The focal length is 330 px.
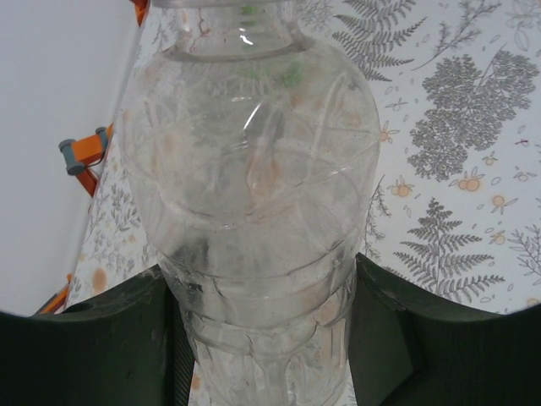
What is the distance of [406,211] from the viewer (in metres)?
0.327

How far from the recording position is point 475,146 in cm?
30.1

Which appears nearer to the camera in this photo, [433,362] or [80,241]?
[433,362]

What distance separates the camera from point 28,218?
550mm

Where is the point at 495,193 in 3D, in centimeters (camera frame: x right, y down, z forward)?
(20.2, -0.9, 29.0)

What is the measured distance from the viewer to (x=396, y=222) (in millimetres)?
331

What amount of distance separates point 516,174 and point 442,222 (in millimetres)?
71

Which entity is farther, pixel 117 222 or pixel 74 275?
pixel 74 275

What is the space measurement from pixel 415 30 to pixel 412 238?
21.2cm

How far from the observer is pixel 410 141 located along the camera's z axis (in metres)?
0.330

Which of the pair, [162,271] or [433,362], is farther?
[162,271]

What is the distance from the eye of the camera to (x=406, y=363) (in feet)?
0.237

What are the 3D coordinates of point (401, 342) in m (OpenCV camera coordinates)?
(0.030, 0.031, 0.074)

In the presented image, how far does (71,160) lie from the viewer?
1.895 ft

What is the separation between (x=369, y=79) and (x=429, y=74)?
5.9 centimetres

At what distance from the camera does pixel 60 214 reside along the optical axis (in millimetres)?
591

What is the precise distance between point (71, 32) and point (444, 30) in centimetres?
52.8
